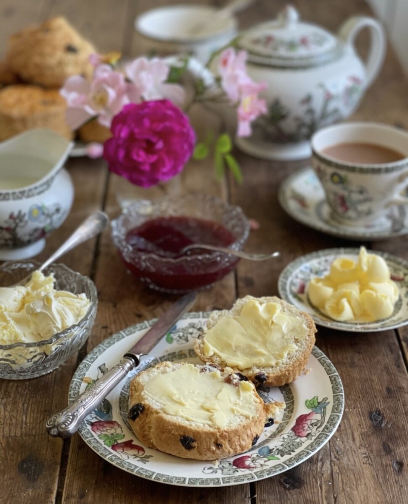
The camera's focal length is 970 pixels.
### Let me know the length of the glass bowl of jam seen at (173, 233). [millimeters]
approximately 109mm

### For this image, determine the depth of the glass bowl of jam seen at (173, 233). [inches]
approximately 31.5in

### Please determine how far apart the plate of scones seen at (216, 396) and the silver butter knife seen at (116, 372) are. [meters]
approximately 0.072m

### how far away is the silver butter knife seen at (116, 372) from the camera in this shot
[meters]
approximately 0.636m

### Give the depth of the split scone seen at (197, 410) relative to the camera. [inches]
approximately 23.6in

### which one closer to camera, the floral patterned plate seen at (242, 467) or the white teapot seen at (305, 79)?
the floral patterned plate

